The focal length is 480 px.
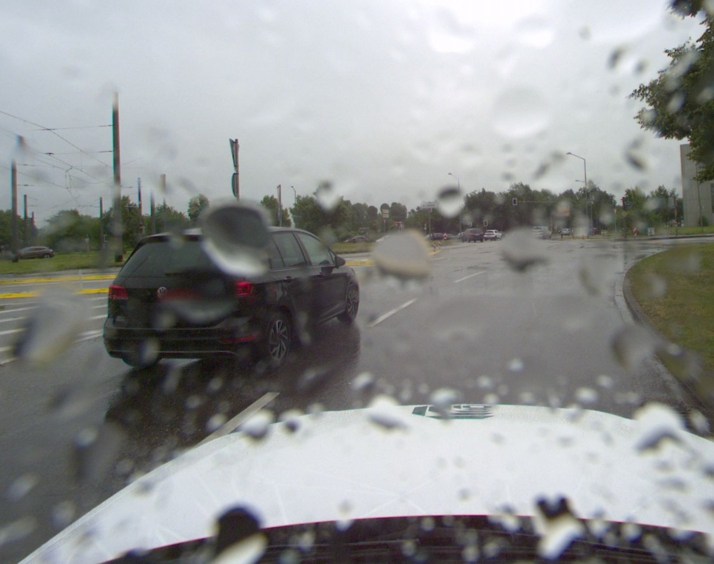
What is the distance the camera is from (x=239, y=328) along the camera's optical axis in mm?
4927

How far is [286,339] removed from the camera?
496 cm

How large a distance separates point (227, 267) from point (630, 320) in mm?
5852

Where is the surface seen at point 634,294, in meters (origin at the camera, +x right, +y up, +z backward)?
(5.44, -0.28, -8.77)

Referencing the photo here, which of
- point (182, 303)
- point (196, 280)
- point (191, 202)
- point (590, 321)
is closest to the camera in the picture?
point (182, 303)

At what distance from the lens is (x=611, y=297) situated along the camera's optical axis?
357 inches

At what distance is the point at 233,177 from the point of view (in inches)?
488

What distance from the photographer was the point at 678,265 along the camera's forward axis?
1322cm

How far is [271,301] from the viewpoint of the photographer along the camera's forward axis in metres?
5.03

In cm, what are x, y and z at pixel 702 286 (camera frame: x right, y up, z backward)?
(748, -14, -941)

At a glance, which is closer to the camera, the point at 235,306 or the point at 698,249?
the point at 235,306

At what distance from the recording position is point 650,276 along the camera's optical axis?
435 inches

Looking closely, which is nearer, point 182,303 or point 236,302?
point 182,303

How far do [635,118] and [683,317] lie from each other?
8.15m

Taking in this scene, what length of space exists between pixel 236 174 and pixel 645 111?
448 inches

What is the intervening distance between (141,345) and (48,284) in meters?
15.3

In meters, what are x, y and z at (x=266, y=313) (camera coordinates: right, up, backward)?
(-0.82, -0.27, -5.03)

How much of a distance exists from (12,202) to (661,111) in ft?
146

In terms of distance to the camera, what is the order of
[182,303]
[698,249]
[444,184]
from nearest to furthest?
[182,303]
[698,249]
[444,184]

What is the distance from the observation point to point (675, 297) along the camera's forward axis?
7995 mm

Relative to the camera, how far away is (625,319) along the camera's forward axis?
714 centimetres

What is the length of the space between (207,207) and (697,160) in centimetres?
7813

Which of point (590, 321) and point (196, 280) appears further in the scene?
point (590, 321)
